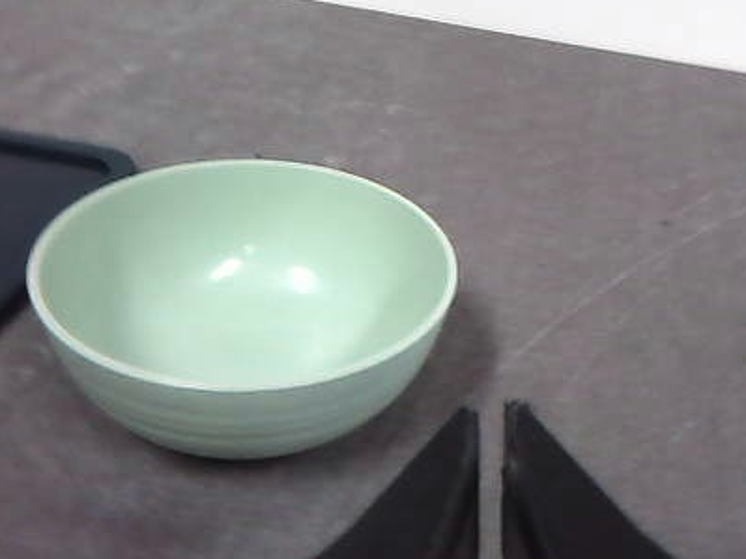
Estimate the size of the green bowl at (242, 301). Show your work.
True size ≈ 12.3 cm
Edge pixels: (34, 309), (449, 309)
Apparent size = 449 - 34 = 415 px
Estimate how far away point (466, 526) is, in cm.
9.7
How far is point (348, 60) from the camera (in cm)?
61.2
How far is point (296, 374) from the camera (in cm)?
32.5
